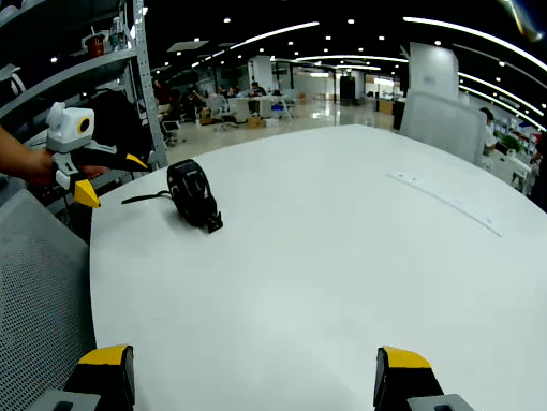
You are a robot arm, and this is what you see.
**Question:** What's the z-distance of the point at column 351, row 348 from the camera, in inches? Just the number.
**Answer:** 5.7

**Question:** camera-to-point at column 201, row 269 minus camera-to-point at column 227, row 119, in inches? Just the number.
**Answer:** -184.1

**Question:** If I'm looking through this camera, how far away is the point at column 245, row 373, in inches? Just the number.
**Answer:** 5.2

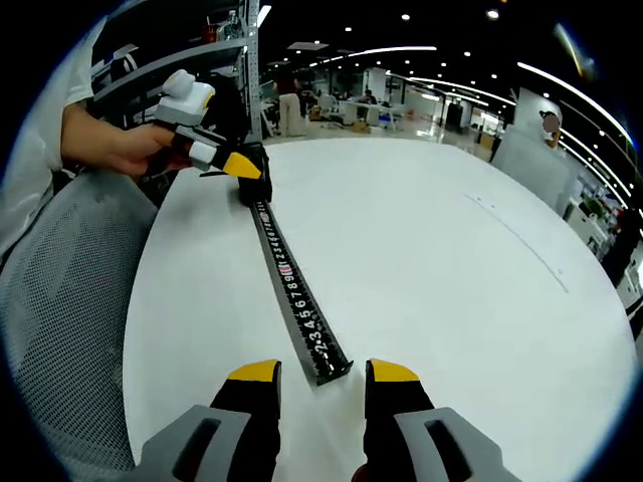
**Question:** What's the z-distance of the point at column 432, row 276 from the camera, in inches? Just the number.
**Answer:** 7.6

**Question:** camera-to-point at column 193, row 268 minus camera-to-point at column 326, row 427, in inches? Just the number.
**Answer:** 4.2

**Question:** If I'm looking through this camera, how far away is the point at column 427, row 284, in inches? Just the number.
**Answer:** 7.4

